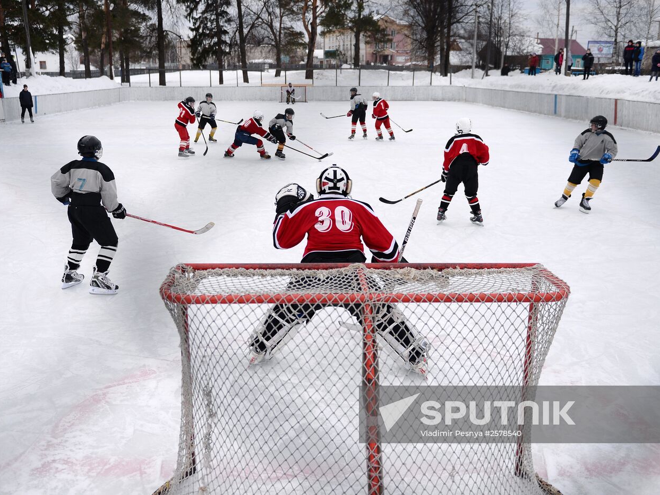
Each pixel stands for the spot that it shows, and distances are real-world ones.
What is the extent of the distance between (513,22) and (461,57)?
6.96m

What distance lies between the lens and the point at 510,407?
2.84 m

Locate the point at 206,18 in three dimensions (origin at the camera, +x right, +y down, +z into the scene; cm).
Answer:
(-751, -1394, 3672)

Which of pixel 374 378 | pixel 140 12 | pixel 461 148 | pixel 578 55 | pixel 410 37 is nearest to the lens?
pixel 374 378

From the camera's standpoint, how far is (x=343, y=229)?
10.2 feet

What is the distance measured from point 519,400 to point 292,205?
1510mm

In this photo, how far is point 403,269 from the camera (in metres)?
2.57

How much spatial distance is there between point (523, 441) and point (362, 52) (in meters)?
76.7

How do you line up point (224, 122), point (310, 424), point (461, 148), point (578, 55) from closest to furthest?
point (310, 424)
point (461, 148)
point (224, 122)
point (578, 55)

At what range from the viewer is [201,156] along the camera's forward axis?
36.5 feet

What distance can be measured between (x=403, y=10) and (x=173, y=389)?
44.3m

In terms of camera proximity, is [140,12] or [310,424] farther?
[140,12]

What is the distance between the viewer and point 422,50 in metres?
41.7

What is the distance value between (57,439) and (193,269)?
1144mm

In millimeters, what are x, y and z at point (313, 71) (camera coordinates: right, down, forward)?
(-933, -9614, 32973)

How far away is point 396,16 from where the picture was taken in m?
45.1

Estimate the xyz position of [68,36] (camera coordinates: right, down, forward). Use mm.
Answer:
(-17457, -14037, 40194)

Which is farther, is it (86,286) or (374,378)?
(86,286)

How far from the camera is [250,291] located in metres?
2.34

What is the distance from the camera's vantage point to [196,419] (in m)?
2.77

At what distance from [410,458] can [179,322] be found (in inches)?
47.8

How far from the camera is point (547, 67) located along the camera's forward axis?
51.2m

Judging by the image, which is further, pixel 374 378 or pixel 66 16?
pixel 66 16
